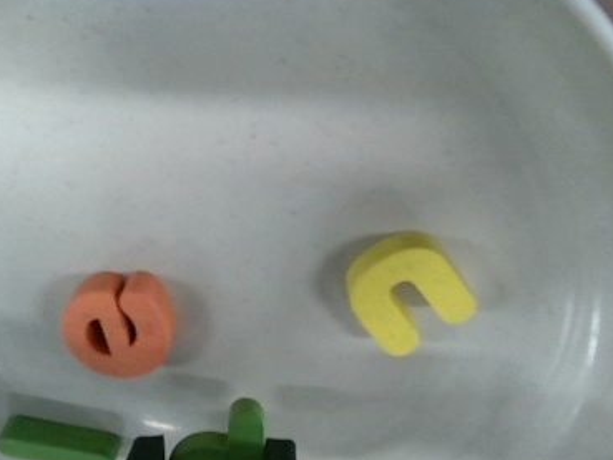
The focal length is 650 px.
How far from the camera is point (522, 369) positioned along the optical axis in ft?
0.501

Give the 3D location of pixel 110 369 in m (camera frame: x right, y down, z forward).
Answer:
(-0.046, 0.033, 0.148)

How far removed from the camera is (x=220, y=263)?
0.479 feet

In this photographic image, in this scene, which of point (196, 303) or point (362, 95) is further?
point (196, 303)

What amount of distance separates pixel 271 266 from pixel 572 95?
0.070 m

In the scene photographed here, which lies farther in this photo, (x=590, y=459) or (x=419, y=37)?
(x=590, y=459)

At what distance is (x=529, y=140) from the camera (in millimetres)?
128

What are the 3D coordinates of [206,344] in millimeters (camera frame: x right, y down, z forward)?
(-25, 28, 156)

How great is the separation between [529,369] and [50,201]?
0.116m

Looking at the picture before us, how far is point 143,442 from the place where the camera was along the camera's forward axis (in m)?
0.151

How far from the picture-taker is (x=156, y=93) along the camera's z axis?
12.8 cm

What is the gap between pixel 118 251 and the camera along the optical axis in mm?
145

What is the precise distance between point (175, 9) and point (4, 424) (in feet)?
0.396

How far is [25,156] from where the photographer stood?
0.134 metres

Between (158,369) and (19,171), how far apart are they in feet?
0.195

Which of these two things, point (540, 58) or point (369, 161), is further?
point (369, 161)

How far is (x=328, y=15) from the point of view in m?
0.120

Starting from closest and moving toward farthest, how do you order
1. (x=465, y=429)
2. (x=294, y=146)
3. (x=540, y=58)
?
1. (x=540, y=58)
2. (x=294, y=146)
3. (x=465, y=429)

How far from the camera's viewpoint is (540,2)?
0.103 m

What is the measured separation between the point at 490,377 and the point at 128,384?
0.090m

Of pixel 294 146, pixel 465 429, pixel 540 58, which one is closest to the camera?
pixel 540 58

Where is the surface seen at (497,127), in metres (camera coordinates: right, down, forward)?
(0.037, -0.020, 0.128)

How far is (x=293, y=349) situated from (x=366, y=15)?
79 mm
